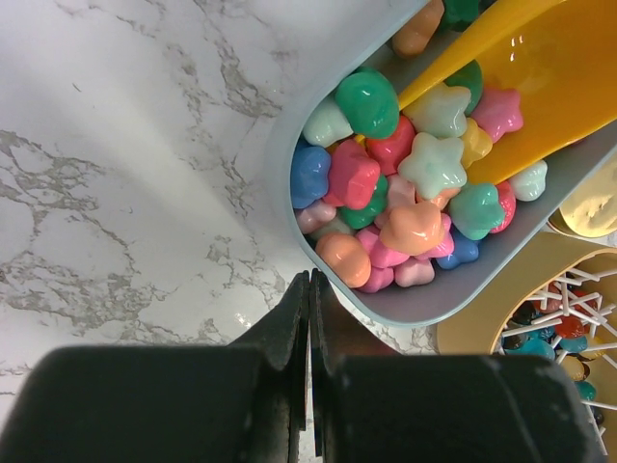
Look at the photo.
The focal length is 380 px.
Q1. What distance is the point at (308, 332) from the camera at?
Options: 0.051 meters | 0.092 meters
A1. 0.092 meters

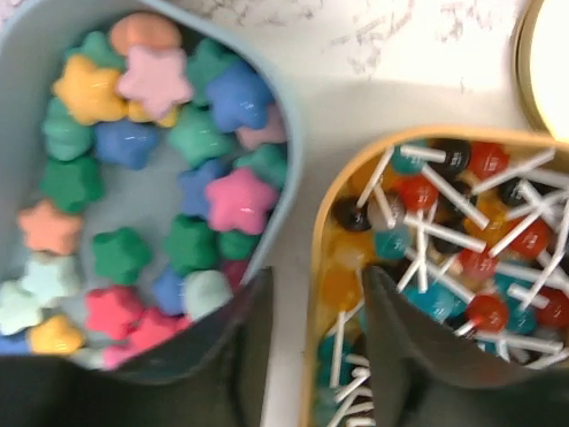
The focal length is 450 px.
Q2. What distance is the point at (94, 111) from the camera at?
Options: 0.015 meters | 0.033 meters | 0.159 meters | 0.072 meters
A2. 0.159 meters

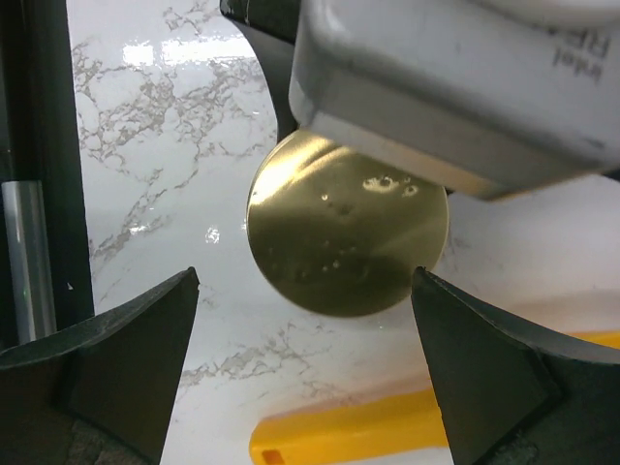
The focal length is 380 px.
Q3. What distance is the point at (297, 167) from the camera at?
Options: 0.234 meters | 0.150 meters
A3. 0.150 meters

